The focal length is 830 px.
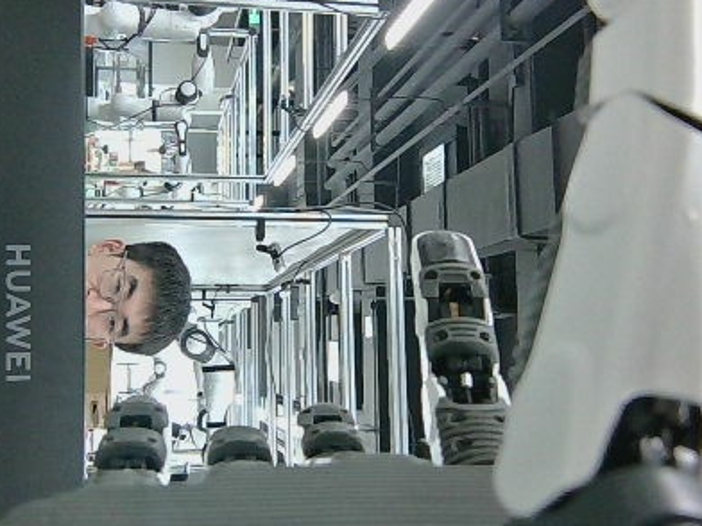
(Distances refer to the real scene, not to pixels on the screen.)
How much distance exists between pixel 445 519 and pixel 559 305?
2.9 cm

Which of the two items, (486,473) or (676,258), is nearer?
(676,258)

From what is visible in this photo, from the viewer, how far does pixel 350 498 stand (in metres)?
0.100

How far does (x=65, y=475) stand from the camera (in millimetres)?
648

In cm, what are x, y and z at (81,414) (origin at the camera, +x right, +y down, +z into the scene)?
(-21.6, 12.2, 65.4)

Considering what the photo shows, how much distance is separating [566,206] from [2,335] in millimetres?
620

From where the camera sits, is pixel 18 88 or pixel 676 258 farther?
pixel 18 88

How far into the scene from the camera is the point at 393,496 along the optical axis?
0.102m

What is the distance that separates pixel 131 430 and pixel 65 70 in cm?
53.3

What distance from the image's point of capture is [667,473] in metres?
0.079

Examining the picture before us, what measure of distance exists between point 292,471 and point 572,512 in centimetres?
4.5

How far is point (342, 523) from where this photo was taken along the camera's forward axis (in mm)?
96

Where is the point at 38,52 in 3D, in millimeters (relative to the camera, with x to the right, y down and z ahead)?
(-249, -168, 642)

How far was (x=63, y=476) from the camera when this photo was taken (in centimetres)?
64.8

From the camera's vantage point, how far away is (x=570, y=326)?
0.087 m

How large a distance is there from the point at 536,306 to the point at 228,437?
179 millimetres

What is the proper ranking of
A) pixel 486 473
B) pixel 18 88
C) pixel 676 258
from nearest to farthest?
pixel 676 258 < pixel 486 473 < pixel 18 88

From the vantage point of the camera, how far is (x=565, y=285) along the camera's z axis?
0.089 m

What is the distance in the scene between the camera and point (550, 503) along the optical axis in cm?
8.5

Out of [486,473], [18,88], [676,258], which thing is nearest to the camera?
[676,258]

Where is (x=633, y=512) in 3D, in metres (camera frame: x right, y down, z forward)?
(0.025, 0.022, 0.077)
